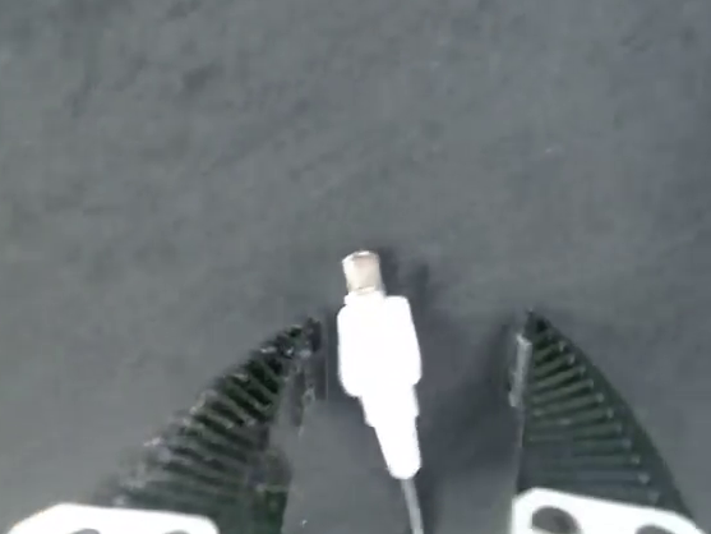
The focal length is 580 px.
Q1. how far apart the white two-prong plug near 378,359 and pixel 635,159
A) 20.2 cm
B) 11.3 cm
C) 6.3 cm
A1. C) 6.3 cm

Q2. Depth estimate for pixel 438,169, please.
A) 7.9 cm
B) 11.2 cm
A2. B) 11.2 cm

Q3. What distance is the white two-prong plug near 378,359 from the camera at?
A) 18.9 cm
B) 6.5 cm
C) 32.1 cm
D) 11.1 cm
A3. D) 11.1 cm

